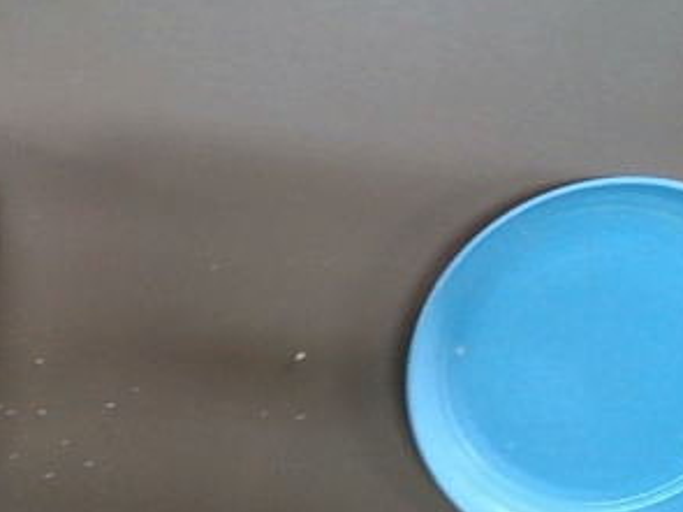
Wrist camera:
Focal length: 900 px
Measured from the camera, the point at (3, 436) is 46.2 cm away.
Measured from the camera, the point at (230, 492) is 47.6 cm away.
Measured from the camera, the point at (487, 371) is 46.2 cm away.
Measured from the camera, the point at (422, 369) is 45.0 cm away.
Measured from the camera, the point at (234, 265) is 44.8 cm away.
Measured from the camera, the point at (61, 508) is 47.3 cm away.
